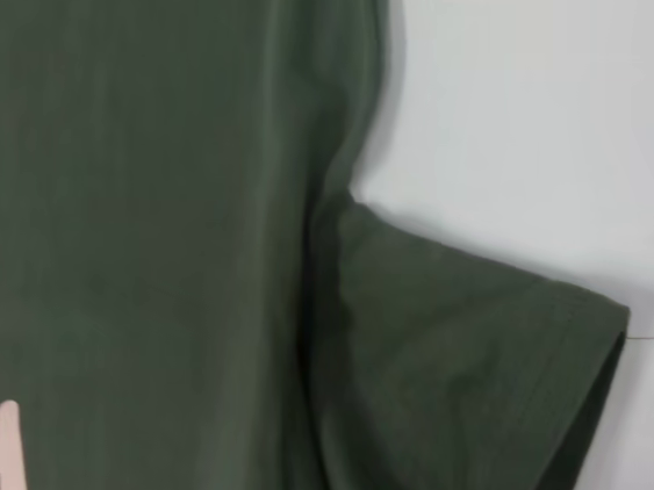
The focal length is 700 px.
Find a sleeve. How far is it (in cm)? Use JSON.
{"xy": [461, 368], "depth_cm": 21.0}
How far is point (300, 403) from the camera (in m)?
0.218
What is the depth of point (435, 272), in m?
0.220
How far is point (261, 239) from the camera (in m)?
0.234
